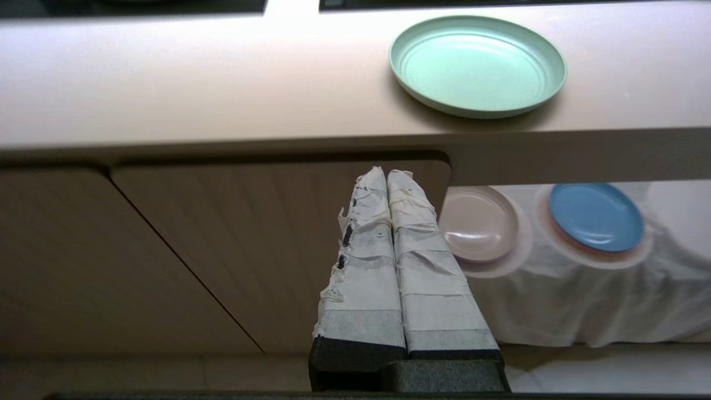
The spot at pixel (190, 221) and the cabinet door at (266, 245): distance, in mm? 109 mm.
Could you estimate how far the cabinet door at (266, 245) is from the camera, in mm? 534 mm.
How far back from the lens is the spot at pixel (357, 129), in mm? 382 mm.
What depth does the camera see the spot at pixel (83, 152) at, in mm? 396 mm.
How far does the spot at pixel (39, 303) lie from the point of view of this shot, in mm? 717 mm.
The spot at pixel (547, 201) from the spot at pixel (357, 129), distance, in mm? 602 mm.
